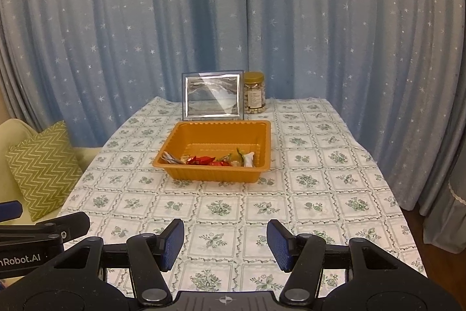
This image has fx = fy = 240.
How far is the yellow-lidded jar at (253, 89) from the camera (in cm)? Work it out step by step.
Real size ≈ 15.4 cm
Edges: (253, 71), (255, 113)
Apparent size = √((255 − 253)² + (113 − 71)²) = 42 px
Depth = focal length × real size / apparent size = 240 × 15.4 / 42 = 88.0 cm
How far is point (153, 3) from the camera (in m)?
0.808
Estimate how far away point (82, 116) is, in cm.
119.4
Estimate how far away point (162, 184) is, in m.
0.585
